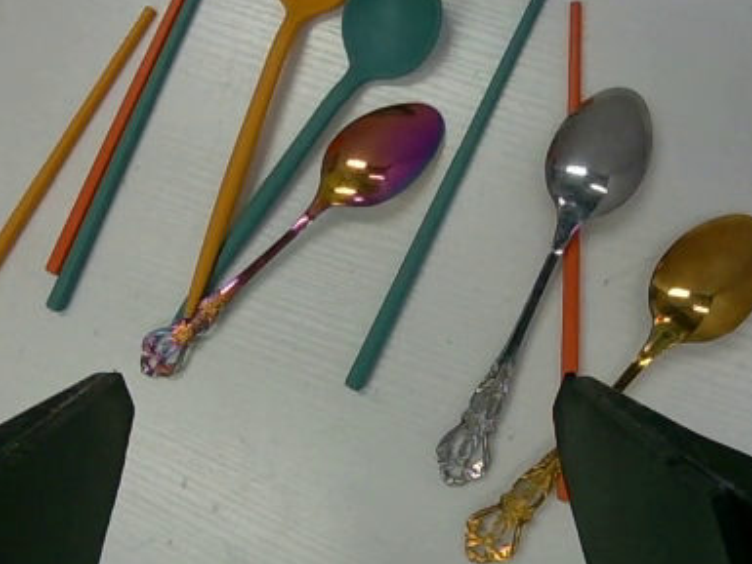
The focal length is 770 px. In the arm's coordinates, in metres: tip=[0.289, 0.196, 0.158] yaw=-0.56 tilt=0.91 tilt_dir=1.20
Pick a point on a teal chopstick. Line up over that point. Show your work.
Teal chopstick: at (379, 330)
Where the gripper would land: (440, 347)
Offset right in the image ≈ -0.023 m
Offset up in the image ≈ 0.007 m
Image right, in the arm's axes = (cos(yaw), sin(yaw)) = (cos(-0.56), sin(-0.56)) = (0.847, -0.531)
Image up, in the arm's axes = (-sin(yaw), cos(yaw)) = (0.531, 0.847)
Move = offset right × image right + offset up × image up = -0.023 × (0.847, -0.531) + 0.007 × (0.531, 0.847) = (-0.016, 0.018) m
Goal = tip + move = (0.289, 0.196) + (-0.016, 0.018) = (0.273, 0.214) m
Length of the move = √((-0.016)² + 0.018²) = 0.024 m
Lined up to begin with (within 0.02 m)? 0.024 ≥ 0.02, so no
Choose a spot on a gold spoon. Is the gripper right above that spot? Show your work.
Gold spoon: at (710, 278)
Where the gripper would land: (440, 347)
Offset right in the image ≈ 0.095 m
Offset up in the image ≈ 0.026 m
Image right, in the arm's axes = (cos(yaw), sin(yaw)) = (cos(-0.56), sin(-0.56)) = (0.847, -0.531)
Image up, in the arm's axes = (-sin(yaw), cos(yaw)) = (0.531, 0.847)
Move = offset right × image right + offset up × image up = 0.095 × (0.847, -0.531) + 0.026 × (0.531, 0.847) = (0.094, -0.028) m
Goal = tip + move = (0.289, 0.196) + (0.094, -0.028) = (0.383, 0.168) m
Length of the move = √(0.094² + (-0.028)²) = 0.098 m
Lined up (within 0.02 m)? 0.098 ≥ 0.02, so no
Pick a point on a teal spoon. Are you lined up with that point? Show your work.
Teal spoon: at (393, 12)
Where the gripper would land: (440, 347)
Offset right in the image ≈ -0.014 m
Offset up in the image ≈ 0.128 m
Image right, in the arm's axes = (cos(yaw), sin(yaw)) = (cos(-0.56), sin(-0.56)) = (0.847, -0.531)
Image up, in the arm's axes = (-sin(yaw), cos(yaw)) = (0.531, 0.847)
Move = offset right × image right + offset up × image up = -0.014 × (0.847, -0.531) + 0.128 × (0.531, 0.847) = (0.056, 0.116) m
Goal = tip + move = (0.289, 0.196) + (0.056, 0.116) = (0.345, 0.312) m
Length of the move = √(0.056² + 0.116²) = 0.129 m
Lined up (within 0.02 m)? 0.129 ≥ 0.02, so no
